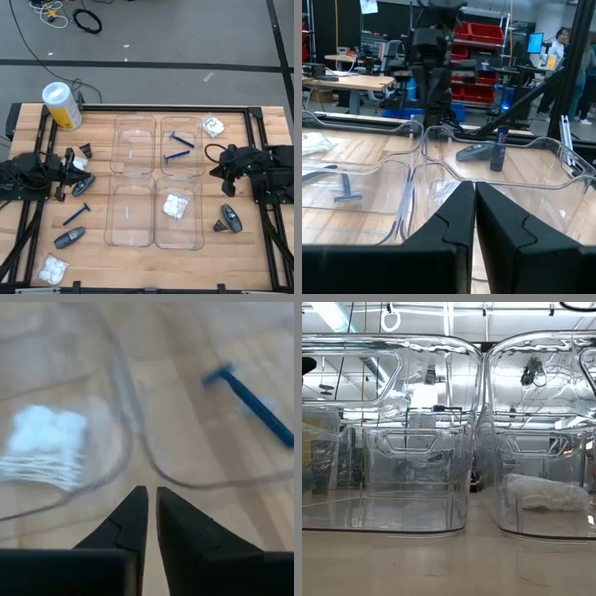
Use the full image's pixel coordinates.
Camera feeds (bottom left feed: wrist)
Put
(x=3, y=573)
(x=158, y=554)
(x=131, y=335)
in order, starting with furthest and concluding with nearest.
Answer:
(x=131, y=335)
(x=158, y=554)
(x=3, y=573)

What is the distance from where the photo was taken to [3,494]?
10.41 inches

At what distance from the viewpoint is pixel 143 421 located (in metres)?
0.29

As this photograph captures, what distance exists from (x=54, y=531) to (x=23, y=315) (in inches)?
12.83

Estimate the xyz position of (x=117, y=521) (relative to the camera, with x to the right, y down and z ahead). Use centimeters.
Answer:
(-0.8, 2.0, 7.2)

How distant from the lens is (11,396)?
31.9 cm

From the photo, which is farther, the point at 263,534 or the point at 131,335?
the point at 131,335

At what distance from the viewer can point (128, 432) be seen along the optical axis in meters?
0.29

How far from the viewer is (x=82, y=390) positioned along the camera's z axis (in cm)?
31.6

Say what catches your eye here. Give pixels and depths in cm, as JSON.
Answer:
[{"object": "white packet", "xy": [42, 447], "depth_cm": 25.7}]

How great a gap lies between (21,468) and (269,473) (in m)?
0.24

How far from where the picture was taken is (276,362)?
31.4 centimetres

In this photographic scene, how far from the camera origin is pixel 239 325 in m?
0.34

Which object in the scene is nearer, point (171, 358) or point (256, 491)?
point (256, 491)

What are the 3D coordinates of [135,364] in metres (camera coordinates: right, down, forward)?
(-0.014, -0.104, 0.328)

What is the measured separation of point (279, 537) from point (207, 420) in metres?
0.13

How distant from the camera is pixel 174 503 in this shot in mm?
88

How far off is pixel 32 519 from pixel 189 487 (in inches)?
6.12
